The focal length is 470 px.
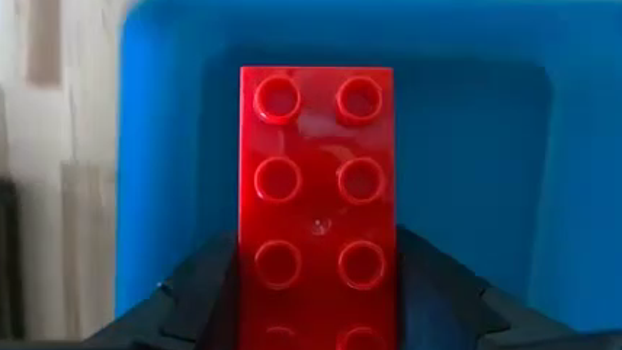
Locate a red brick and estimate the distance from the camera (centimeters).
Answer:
[317,224], 9.1 centimeters

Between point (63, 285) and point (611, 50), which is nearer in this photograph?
point (611, 50)

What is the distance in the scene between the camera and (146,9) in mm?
165

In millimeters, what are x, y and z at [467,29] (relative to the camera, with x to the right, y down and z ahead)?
(62, -58, 194)

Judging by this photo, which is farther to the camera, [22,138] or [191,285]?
[22,138]

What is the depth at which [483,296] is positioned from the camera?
75mm

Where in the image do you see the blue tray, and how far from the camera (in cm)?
[615,166], 18.0 cm

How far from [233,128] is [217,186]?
0.100 feet

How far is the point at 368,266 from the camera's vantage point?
0.090 m

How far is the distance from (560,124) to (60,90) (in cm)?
24.4

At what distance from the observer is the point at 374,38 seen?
21.8 centimetres

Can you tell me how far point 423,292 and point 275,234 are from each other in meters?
0.029

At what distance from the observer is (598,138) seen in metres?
0.192

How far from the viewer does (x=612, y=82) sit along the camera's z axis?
0.604ft

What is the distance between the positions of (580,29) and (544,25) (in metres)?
0.012

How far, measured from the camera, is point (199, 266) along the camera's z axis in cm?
8.1

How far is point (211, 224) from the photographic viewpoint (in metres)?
0.238

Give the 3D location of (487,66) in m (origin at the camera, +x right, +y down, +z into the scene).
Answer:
(0.080, -0.050, 0.222)
